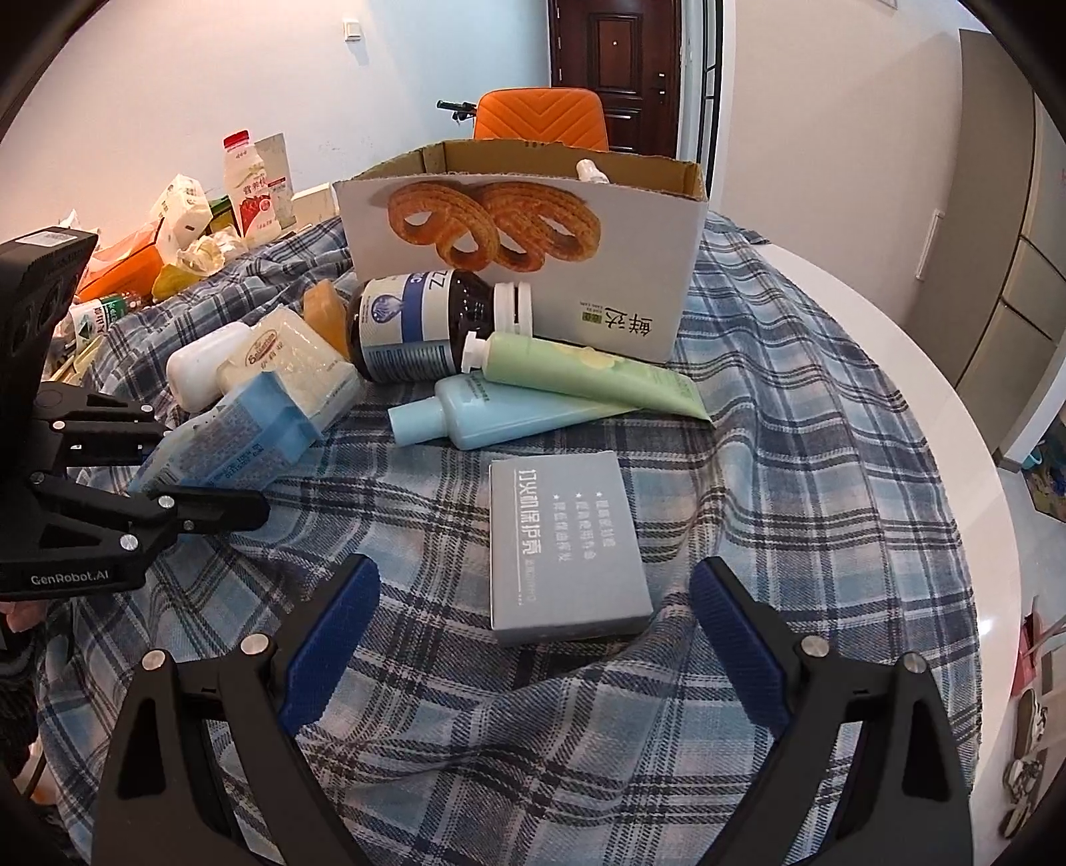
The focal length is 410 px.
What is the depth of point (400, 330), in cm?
17.0
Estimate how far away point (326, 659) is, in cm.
7.2
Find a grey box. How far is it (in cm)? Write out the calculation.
Location: (567, 543)
Edge pixels: (489, 552), (637, 540)
Span in the image = sqrt((637 - 489)^2 + (552 - 540)^2) = 148 px
True span: about 4.6 cm
Distance = focal length * true span / span in the image = 410 * 4.6 / 148 = 12.7 cm
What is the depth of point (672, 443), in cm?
17.4
